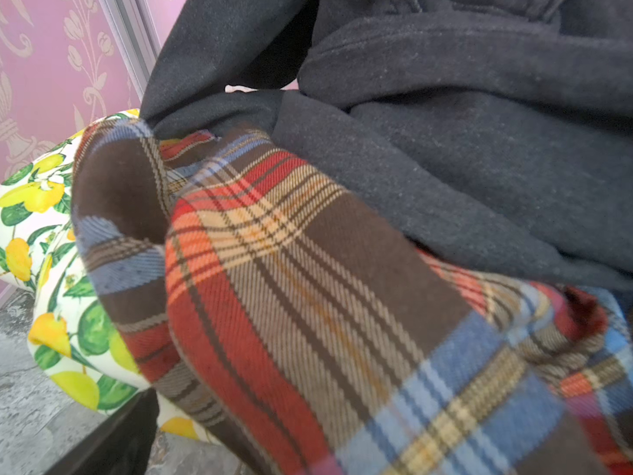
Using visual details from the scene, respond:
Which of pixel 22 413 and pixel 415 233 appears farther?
pixel 22 413

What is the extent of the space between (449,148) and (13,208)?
23.5 cm

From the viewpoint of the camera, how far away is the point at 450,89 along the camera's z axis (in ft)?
0.339

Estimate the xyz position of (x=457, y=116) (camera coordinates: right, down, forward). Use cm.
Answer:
(4.6, -3.7, 10.0)

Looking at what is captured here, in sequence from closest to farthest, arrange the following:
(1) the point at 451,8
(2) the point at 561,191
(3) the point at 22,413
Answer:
(2) the point at 561,191 → (1) the point at 451,8 → (3) the point at 22,413

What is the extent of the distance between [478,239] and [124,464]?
0.388ft

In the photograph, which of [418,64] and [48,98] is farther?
[48,98]

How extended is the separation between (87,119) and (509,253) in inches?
16.37

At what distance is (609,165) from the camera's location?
9.1 cm

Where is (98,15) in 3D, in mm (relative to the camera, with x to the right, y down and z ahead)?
(-256, -242, 325)

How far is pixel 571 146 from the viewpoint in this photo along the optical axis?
3.64 inches

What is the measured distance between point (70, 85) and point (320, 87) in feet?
1.047

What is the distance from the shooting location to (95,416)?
0.143m

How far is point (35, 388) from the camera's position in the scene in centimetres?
15.1

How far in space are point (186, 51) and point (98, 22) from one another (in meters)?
0.277

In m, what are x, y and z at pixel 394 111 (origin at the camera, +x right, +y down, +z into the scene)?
(0.029, -0.044, 0.113)

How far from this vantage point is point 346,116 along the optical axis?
0.114m

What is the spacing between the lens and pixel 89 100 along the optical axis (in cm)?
32.0

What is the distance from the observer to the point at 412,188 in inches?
3.82

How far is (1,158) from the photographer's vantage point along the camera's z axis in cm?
23.5

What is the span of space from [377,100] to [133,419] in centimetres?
13.2

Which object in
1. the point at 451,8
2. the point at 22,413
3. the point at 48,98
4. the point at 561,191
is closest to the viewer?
the point at 561,191

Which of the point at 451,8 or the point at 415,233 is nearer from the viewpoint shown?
the point at 415,233
